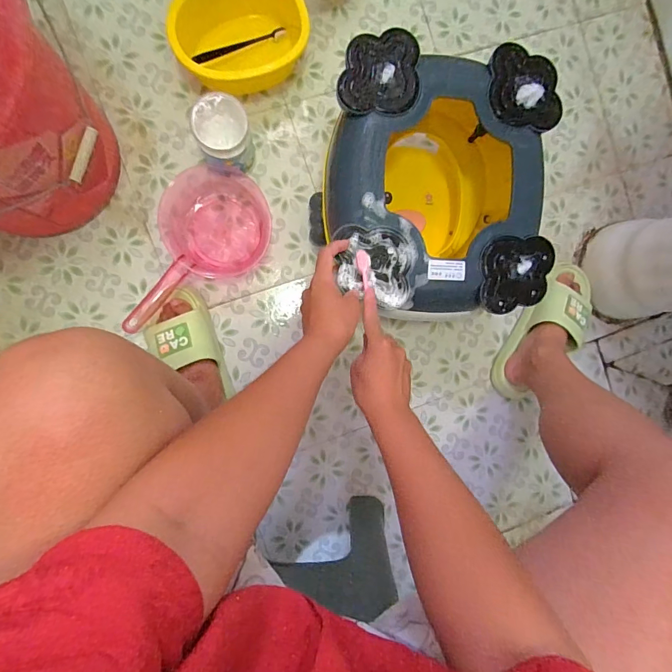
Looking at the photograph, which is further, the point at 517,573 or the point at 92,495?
the point at 517,573

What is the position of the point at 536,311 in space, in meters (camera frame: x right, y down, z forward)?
(0.378, -0.046, 0.738)

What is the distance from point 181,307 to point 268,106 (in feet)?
1.278

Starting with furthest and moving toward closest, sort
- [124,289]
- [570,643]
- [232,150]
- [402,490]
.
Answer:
[124,289] → [232,150] → [402,490] → [570,643]

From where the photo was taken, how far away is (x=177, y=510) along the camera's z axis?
0.226 m

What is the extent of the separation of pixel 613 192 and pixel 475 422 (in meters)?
0.545

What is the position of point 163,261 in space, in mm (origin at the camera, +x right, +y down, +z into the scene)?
(-302, -131, 686)

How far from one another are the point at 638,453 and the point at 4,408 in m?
0.507

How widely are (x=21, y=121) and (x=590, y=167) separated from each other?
935mm

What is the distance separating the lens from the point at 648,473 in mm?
355

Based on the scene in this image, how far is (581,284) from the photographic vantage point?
2.466ft

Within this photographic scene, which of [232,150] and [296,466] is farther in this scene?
[296,466]

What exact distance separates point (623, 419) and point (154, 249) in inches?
28.32

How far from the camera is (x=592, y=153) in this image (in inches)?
31.08

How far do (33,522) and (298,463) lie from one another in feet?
1.760

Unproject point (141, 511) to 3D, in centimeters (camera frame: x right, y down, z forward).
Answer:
(-10.8, 9.8, 21.7)

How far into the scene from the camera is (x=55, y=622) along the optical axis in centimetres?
15.6

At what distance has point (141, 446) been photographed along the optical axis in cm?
25.0

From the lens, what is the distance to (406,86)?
49.4 cm

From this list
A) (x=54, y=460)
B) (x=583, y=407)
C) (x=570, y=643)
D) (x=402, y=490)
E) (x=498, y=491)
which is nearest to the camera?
(x=54, y=460)

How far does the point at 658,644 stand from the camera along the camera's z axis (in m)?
0.295

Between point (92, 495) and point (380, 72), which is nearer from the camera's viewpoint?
point (92, 495)

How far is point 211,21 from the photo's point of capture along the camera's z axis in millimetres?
624
